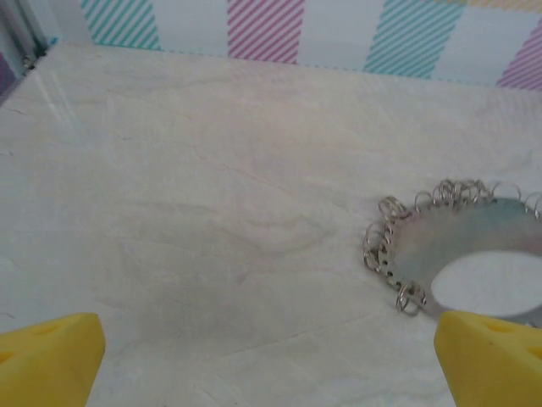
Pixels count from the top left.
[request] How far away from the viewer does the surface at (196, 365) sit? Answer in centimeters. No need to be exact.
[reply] 20
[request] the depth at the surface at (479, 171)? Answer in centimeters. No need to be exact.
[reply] 32
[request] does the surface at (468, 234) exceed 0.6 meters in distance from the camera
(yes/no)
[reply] no
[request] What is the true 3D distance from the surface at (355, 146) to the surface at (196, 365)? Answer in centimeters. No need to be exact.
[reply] 24
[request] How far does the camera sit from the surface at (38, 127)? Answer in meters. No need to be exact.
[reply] 0.31
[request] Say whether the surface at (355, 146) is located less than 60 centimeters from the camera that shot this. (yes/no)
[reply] yes
